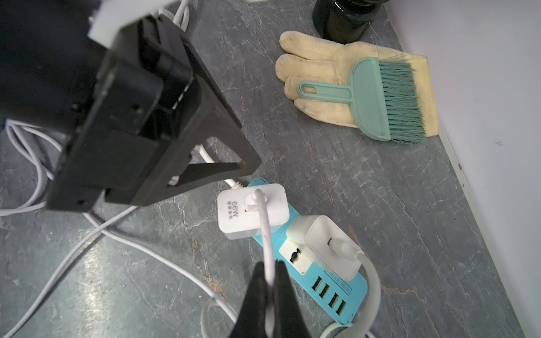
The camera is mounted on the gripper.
* **distance to the spot at pixel (401, 326) minus distance to the spot at pixel (132, 312):** 46 mm
* **farther object (the spot at pixel (473, 254) | the spot at pixel (176, 261)):** the spot at pixel (473, 254)
* **depth order the spot at pixel (374, 56) vs the spot at pixel (258, 288) - farther:** the spot at pixel (374, 56)
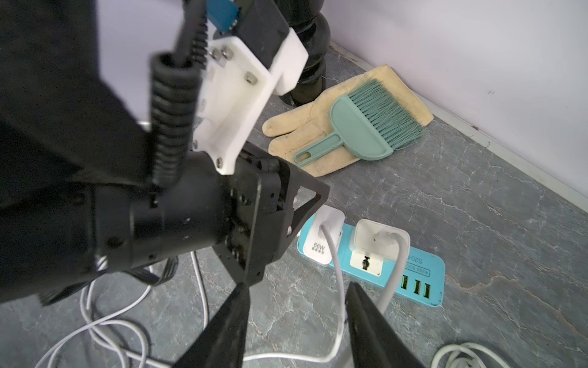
* **distance to the spot at pixel (334, 75) minus distance to the spot at pixel (455, 245):** 134 mm
* **depth order the spot at pixel (302, 322) vs the spot at pixel (114, 305) - farther:** the spot at pixel (114, 305)
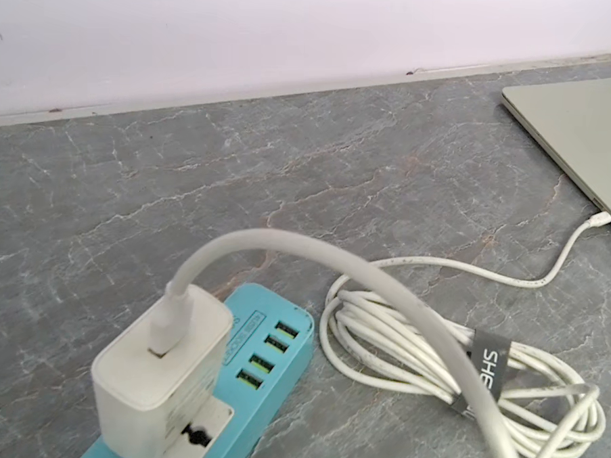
* **depth order the spot at pixel (472, 87) vs the spot at pixel (568, 136) - farther:** the spot at pixel (472, 87)
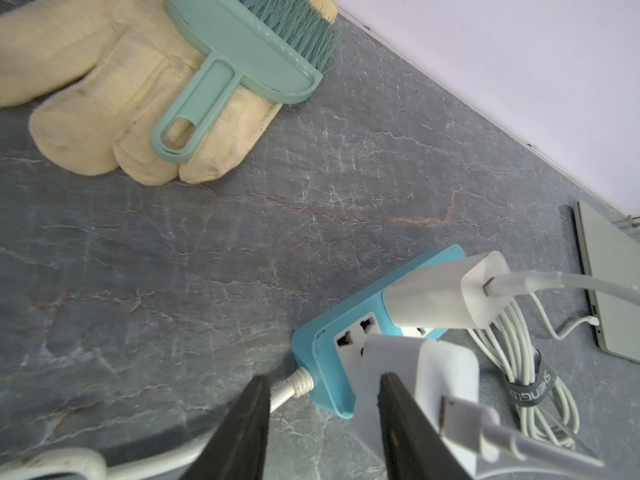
* **depth order the spot at pixel (503, 220) vs the spot at pixel (193, 186) - farther:** the spot at pixel (503, 220)
